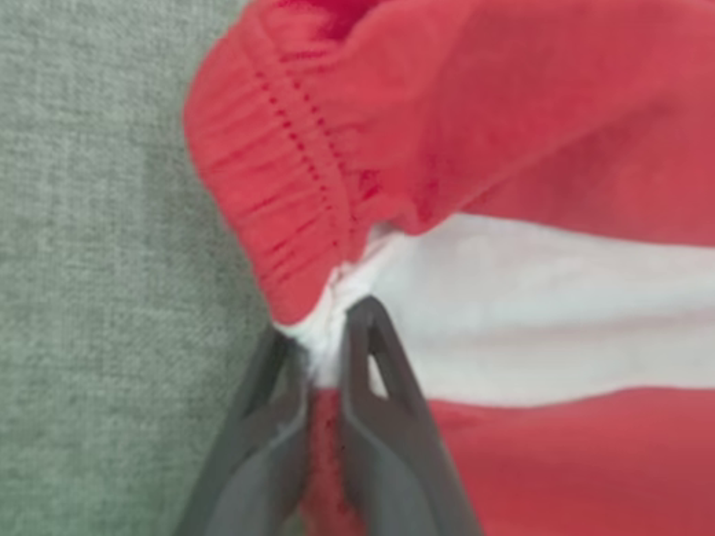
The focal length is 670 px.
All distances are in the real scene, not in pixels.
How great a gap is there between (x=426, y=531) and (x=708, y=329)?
9.2 centimetres

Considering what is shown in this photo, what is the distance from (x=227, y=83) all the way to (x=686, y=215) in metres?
0.088

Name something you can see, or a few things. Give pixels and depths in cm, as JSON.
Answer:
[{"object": "gathered waistband", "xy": [277, 175], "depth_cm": 8.9}]

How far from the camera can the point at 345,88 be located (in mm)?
90

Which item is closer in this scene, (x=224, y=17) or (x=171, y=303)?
(x=171, y=303)

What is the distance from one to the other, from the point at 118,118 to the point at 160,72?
0.012 meters

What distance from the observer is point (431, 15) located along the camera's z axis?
0.092m

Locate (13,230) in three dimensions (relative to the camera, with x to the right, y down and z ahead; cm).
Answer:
(-4.9, -0.5, 9.2)

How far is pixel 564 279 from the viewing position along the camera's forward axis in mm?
120

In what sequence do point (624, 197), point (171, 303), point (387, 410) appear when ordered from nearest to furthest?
point (387, 410), point (171, 303), point (624, 197)

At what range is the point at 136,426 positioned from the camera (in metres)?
0.092

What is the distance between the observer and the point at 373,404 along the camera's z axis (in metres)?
0.080

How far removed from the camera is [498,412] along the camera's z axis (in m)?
0.111

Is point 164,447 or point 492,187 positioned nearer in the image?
point 164,447

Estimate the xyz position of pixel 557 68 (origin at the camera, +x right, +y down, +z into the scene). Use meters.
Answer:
(0.030, -0.030, 0.104)

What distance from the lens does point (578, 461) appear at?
0.111 meters

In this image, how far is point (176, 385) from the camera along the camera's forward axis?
0.096 meters

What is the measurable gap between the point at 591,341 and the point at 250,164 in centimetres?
7.1
